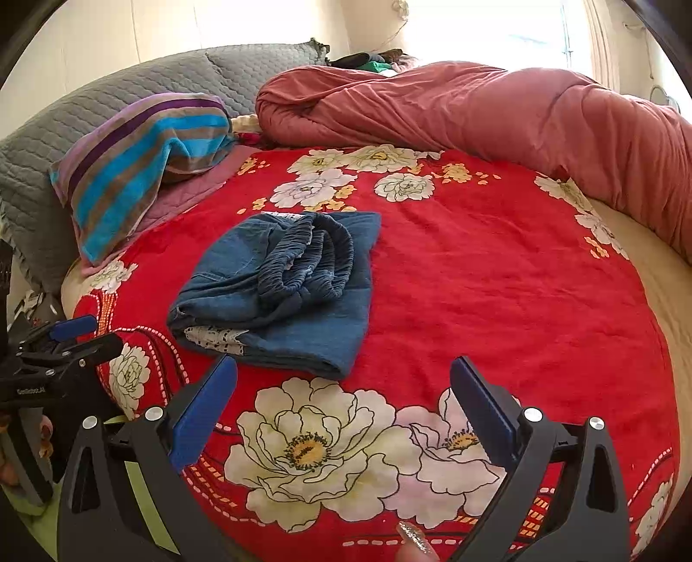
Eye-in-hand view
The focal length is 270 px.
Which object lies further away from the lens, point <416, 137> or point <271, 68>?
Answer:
Point <271, 68>.
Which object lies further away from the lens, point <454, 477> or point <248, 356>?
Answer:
Point <248, 356>.
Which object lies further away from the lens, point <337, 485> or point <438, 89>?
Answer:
Point <438, 89>.
